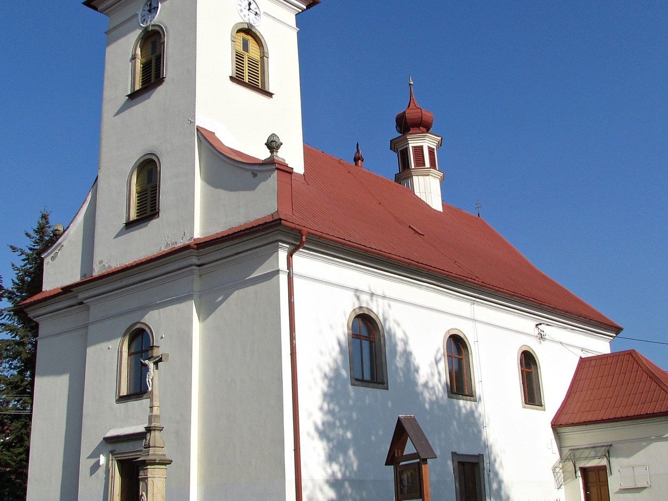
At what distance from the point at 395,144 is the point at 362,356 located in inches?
545

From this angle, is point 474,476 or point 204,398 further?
point 474,476

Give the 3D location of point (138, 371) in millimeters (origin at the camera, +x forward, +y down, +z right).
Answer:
(18662, 2699, -4376)

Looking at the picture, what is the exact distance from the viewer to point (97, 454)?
61.3 feet

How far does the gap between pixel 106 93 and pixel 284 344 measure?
31.8ft

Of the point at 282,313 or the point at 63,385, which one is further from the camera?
the point at 63,385

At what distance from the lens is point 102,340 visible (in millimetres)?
19536

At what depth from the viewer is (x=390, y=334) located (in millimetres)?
18950

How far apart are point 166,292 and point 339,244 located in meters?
4.00

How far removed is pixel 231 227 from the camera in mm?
17932

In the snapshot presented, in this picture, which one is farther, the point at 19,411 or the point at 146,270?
the point at 19,411

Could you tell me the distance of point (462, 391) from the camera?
20950 mm

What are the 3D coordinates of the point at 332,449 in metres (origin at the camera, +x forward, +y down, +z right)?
(16.52, 3.93, -0.03)

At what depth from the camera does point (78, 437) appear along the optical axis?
20.0 m

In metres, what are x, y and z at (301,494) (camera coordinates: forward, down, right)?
(15.53, 4.52, -0.61)

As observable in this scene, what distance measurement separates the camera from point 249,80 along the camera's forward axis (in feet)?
69.4

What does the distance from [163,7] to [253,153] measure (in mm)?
4506

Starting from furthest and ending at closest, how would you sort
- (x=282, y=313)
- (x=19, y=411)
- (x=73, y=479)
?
(x=19, y=411), (x=73, y=479), (x=282, y=313)

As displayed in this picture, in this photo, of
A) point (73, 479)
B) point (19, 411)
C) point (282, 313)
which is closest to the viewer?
point (282, 313)

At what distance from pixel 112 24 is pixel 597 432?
57.1 feet

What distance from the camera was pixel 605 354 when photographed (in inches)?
1030

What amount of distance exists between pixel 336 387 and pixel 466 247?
10019 millimetres

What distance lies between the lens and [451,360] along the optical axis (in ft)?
68.2
